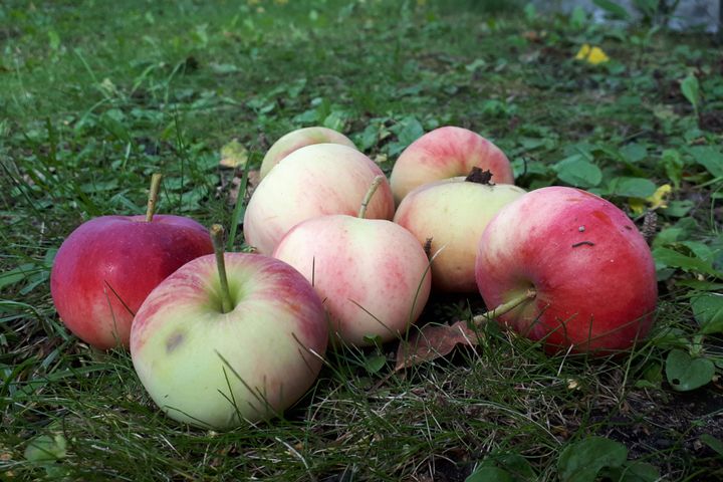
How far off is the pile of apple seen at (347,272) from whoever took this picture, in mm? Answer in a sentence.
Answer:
From the lens, the pile of apple seen at (347,272) is about 373 millimetres away.
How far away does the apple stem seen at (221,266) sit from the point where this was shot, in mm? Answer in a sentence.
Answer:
The apple stem seen at (221,266) lies at roughly 334 millimetres from the camera.
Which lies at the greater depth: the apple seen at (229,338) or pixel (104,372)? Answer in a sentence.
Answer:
Measured from the camera, the farther of the apple seen at (229,338) and pixel (104,372) is pixel (104,372).
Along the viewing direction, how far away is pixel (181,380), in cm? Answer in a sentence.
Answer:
The camera is separated from pixel (181,380) by 32.9 centimetres.
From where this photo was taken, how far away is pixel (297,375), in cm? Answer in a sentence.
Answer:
The camera sees pixel (297,375) at a depth of 34.3 centimetres.
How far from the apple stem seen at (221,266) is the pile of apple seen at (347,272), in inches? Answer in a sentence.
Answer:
The vector from the pile of apple seen at (347,272) to the apple stem seen at (221,266) has a length of 2.3 inches.
